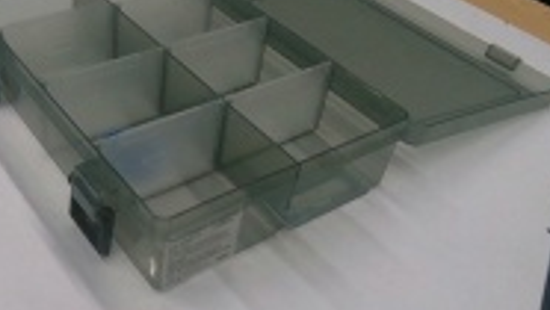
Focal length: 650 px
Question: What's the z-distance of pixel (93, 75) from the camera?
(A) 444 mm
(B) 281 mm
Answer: (B)

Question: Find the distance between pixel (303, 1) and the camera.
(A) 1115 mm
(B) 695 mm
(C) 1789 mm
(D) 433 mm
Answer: (D)

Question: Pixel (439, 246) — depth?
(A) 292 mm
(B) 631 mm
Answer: (A)

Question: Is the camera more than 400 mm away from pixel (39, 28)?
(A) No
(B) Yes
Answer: (A)

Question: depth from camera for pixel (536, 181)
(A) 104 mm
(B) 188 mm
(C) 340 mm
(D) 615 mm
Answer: (C)

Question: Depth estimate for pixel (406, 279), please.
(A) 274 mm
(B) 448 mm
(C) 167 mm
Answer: (A)

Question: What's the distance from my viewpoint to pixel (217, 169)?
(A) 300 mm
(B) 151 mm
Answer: (A)

